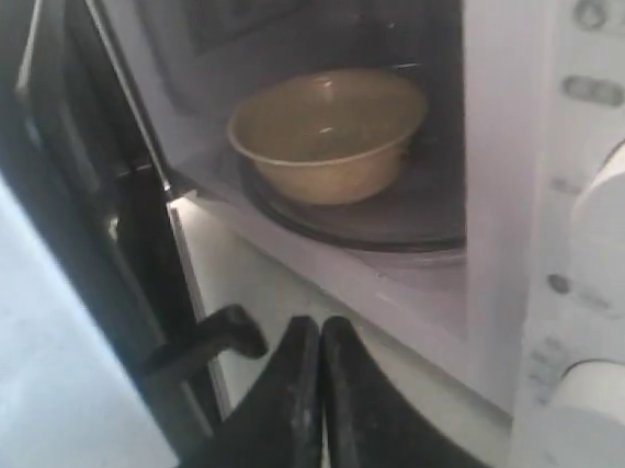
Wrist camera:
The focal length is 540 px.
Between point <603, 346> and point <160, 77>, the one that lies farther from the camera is point <160, 77>.
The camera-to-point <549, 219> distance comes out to 0.121 m.
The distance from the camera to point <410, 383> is 0.291 m.
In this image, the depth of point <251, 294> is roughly 0.360 m.
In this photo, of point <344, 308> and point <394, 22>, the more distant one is point <394, 22>.
